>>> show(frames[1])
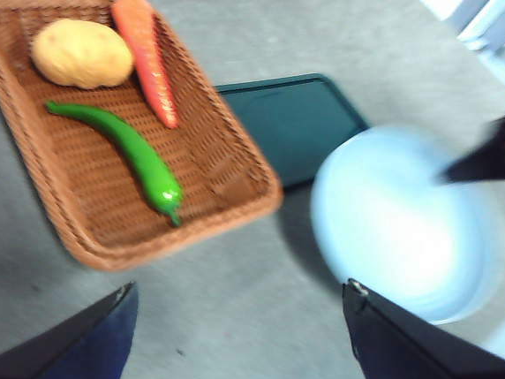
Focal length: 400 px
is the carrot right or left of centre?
left
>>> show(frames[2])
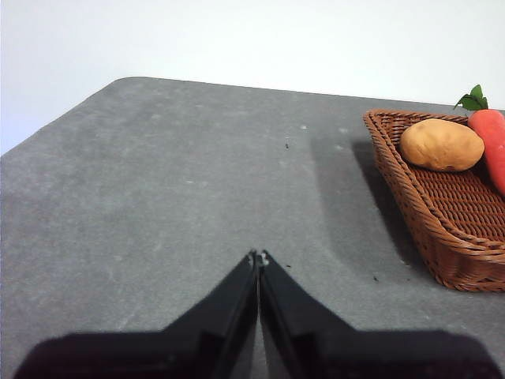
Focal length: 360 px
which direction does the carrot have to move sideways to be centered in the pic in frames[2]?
left
